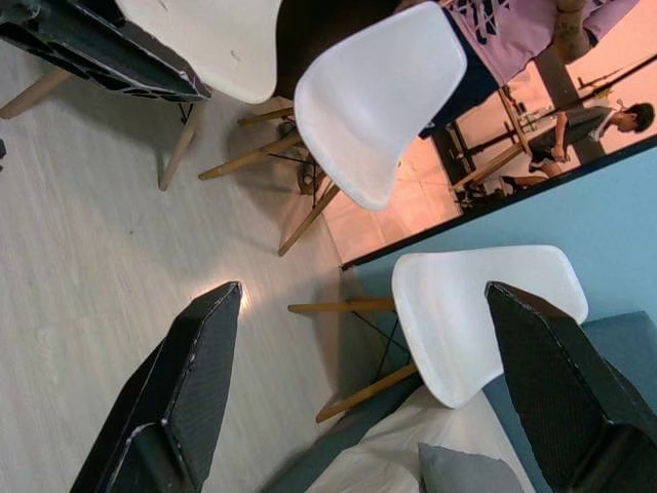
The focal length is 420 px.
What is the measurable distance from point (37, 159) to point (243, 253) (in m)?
0.53

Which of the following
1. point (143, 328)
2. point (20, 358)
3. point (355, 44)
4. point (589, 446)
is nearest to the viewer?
point (589, 446)

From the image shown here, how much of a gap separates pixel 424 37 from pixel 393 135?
0.28 metres

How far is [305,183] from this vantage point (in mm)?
1563

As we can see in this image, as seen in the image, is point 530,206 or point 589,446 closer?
point 589,446

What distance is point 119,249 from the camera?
2.980 ft

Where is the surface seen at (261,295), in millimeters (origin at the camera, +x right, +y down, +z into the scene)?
(-189, 151, 1185)

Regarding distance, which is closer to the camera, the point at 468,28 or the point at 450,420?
the point at 450,420

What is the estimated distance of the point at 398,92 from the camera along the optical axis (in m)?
1.22

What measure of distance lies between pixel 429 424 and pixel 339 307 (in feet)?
1.32

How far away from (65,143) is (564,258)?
1.27 meters

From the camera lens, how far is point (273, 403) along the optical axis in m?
1.07

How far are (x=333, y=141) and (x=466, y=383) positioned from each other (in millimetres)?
696

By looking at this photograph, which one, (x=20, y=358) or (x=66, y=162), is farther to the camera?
(x=66, y=162)

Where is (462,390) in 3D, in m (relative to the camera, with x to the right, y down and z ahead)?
(0.327, 0.362, 1.016)

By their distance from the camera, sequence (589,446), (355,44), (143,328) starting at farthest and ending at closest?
(355,44), (143,328), (589,446)

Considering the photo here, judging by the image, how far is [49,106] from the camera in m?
0.90

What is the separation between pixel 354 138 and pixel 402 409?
728 mm

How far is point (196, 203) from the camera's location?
111.8 cm

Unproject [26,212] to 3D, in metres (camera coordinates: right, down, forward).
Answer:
(-0.577, -0.057, 0.798)

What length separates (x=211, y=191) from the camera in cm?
117.8

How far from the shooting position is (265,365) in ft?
3.59

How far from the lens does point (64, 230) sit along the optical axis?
83.6 cm
